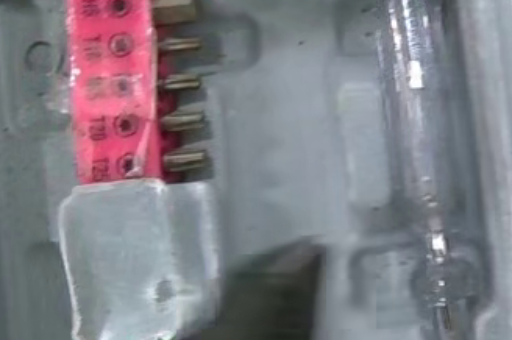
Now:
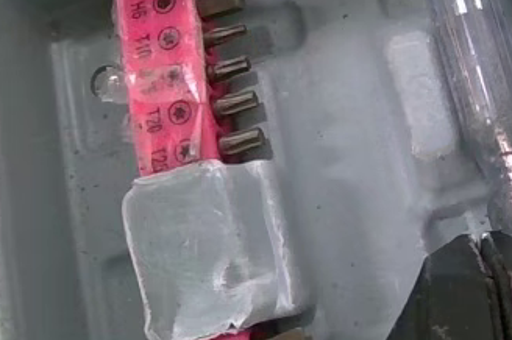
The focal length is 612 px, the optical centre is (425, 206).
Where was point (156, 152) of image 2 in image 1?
[98, 161]
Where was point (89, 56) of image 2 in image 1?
[26, 28]
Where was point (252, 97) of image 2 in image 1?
[200, 118]
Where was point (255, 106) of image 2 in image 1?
[202, 126]
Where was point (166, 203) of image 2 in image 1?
[103, 213]
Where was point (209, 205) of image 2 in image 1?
[148, 221]
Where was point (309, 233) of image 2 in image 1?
[242, 255]
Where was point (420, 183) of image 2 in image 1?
[352, 225]
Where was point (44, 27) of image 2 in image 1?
out of view
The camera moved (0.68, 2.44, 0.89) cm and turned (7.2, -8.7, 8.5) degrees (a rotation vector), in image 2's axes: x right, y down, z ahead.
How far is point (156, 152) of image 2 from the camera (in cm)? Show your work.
In image 1: (98, 161)
Lens distortion: small
Corrected for the turn = (98, 161) rotated by (-7.2, 8.7, -8.5) degrees = (211, 278)
Shift in y = 278 - 152 = 126 px
Pixels from centre = 278 - 206 = 72 px
Depth = (focal length * move down - pixels from centre * move ahead) / shift = (612 * 2.44 - 72 * 0.89) / 126 = (1493.28 - 64.08) / 126 = 1429.2 / 126 = 11.3 cm
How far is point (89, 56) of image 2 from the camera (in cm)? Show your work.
In image 1: (26, 28)
Lens distortion: small
Corrected for the turn = (26, 28) rotated by (-7.2, 8.7, -8.5) degrees = (140, 167)
Shift in y = 167 - 56 = 111 px
Pixels from centre = 167 - 206 = -39 px
Depth = (focal length * move down - pixels from centre * move ahead) / shift = (612 * 2.44 - (-39) * 0.89) / 111 = (1493.28 - (-34.71)) / 111 = 1527.99 / 111 = 13.8 cm
